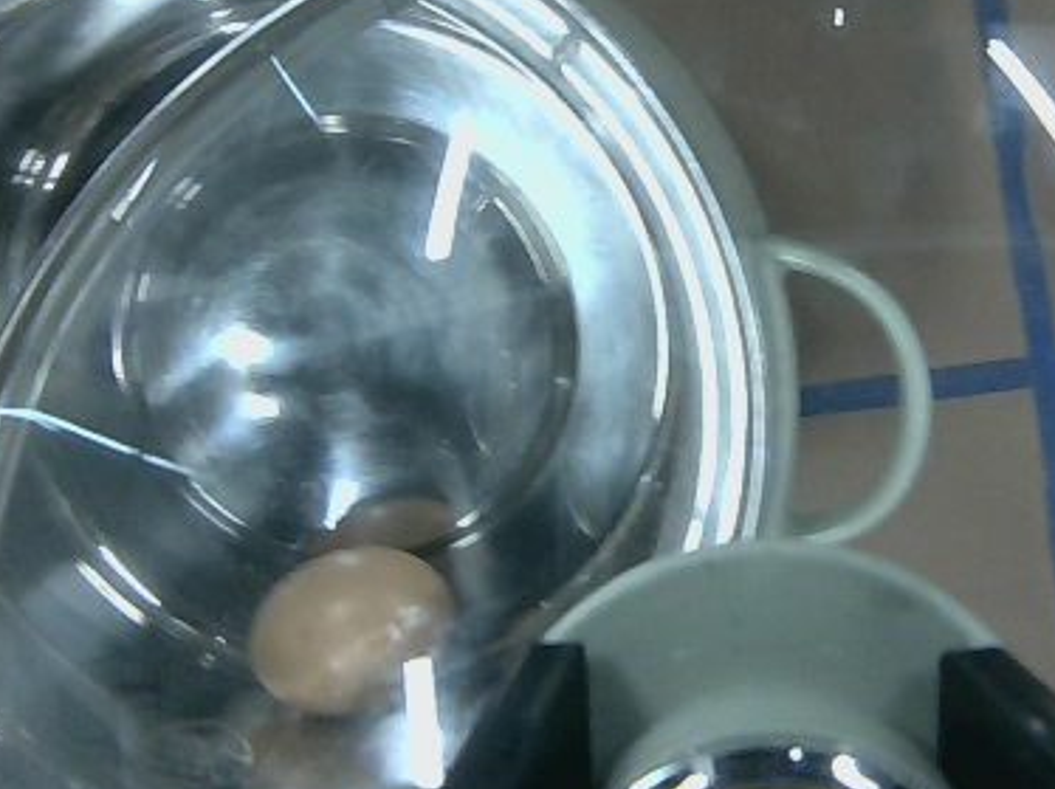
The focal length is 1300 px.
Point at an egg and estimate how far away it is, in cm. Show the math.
Pixel: (334, 629)
Opposite edges: (297, 569), (396, 681)
Size in the image = sqrt((396 - 297)**2 + (681 - 569)**2) = 149 px
True size ~ 3.8 cm
Distance = focal length * true size / size in the image = 1300 * 3.8 / 149 = 33.2 cm
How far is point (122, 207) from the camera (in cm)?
20.9
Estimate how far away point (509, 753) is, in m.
0.121
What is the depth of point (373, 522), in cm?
34.1
